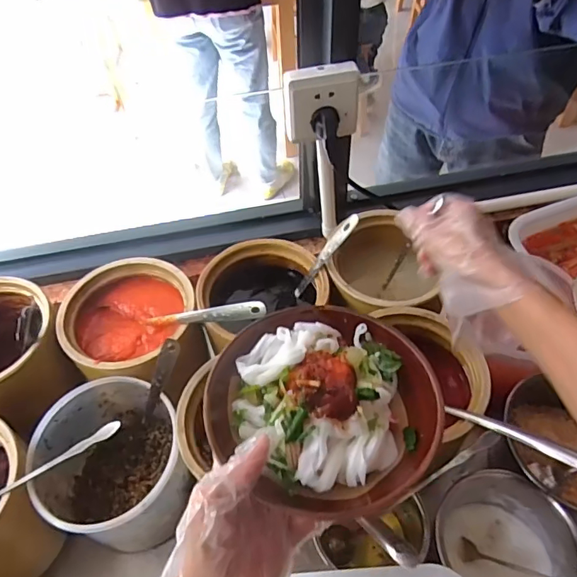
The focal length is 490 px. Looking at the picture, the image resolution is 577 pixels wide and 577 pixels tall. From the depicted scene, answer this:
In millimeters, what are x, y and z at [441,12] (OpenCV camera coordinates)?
(283, -509, 904)

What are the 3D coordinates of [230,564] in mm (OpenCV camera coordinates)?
(-37, 175, 312)

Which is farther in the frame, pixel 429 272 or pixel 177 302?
pixel 177 302

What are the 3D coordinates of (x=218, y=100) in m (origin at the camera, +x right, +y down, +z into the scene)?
(-0.286, -0.765, 1.998)

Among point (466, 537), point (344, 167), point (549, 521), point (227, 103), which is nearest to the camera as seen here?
point (549, 521)

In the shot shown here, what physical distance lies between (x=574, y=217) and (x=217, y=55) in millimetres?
1448

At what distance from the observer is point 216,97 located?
1959 millimetres

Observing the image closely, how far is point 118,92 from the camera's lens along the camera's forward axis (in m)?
2.510

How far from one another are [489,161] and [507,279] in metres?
0.775

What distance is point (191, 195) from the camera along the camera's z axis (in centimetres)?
240.6

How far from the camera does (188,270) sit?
2.519 feet

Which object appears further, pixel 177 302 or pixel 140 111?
pixel 140 111

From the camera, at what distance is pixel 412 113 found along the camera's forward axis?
1.081m

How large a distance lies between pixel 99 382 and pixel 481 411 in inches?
16.05

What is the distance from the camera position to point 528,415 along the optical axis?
0.591m

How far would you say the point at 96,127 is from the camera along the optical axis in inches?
97.80

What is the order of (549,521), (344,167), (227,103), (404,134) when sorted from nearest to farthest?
(549,521) → (344,167) → (404,134) → (227,103)

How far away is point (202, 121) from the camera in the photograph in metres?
1.963

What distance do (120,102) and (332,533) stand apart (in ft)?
8.140

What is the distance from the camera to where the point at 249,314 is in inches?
20.05

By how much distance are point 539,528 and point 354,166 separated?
7.961 feet

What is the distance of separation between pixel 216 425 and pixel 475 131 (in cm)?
87.0

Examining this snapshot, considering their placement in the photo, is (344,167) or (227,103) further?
(227,103)
